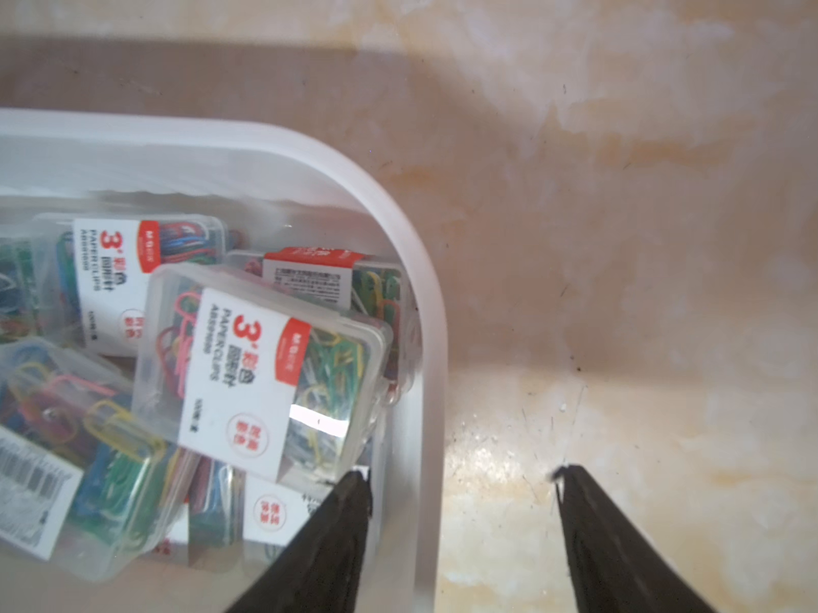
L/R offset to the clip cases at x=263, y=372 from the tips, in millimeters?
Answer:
left 58
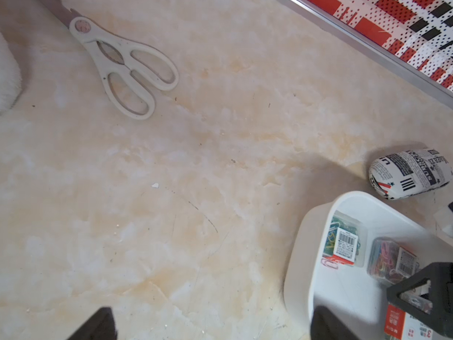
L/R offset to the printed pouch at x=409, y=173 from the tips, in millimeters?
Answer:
right 280
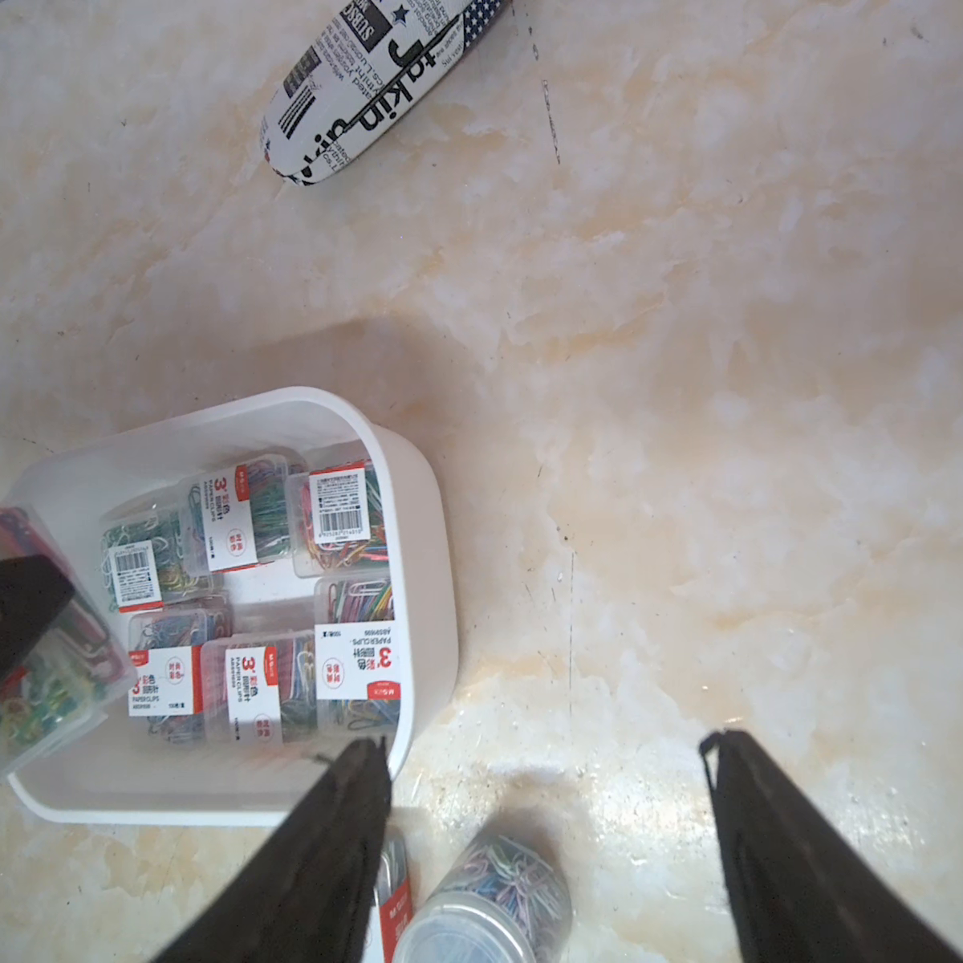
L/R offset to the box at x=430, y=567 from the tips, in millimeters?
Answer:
left 50
